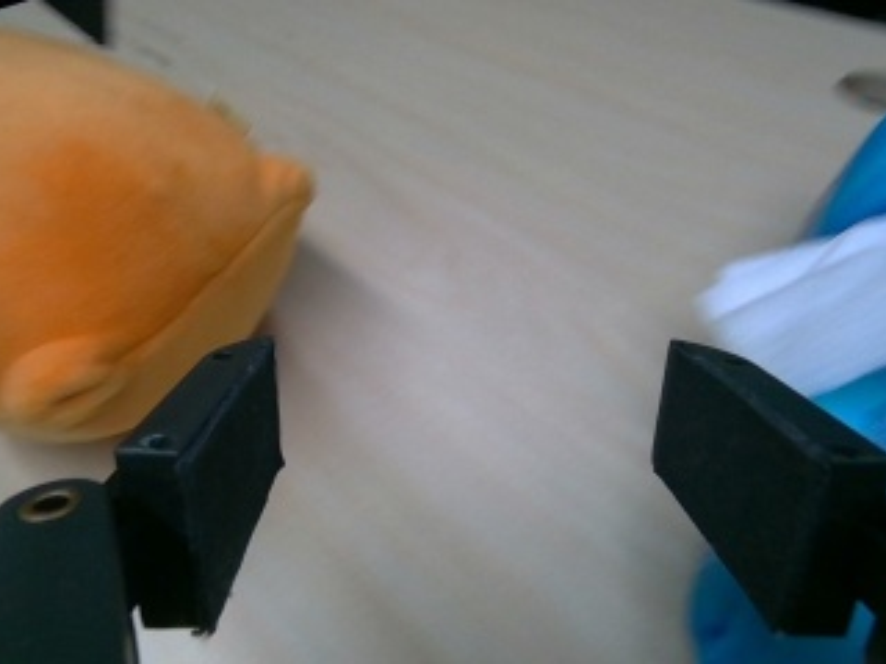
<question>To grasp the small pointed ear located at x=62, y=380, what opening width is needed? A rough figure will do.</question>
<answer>3 cm</answer>
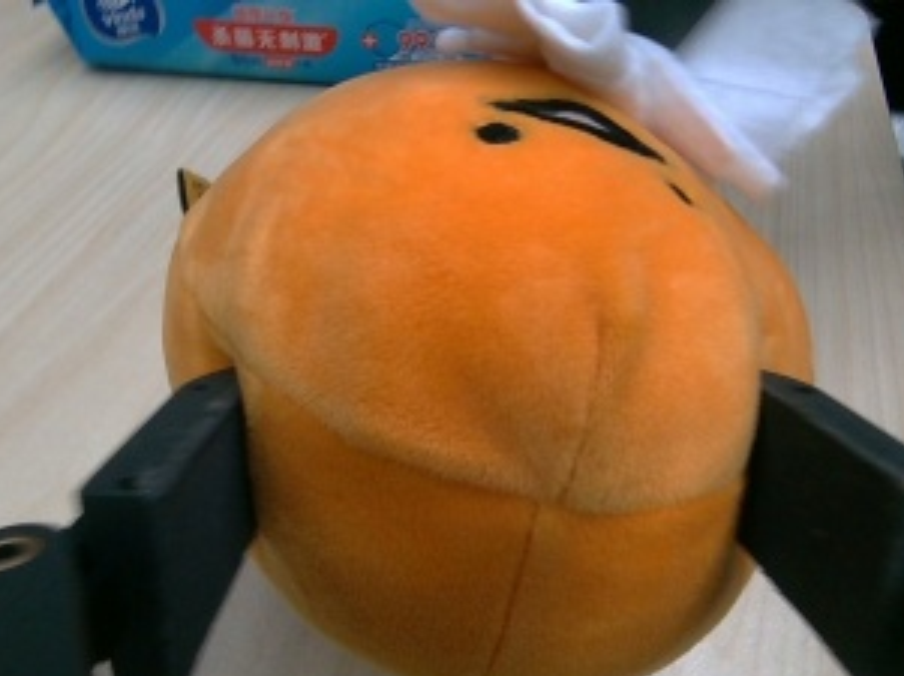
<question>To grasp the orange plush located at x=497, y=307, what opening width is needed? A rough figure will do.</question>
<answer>9 cm</answer>
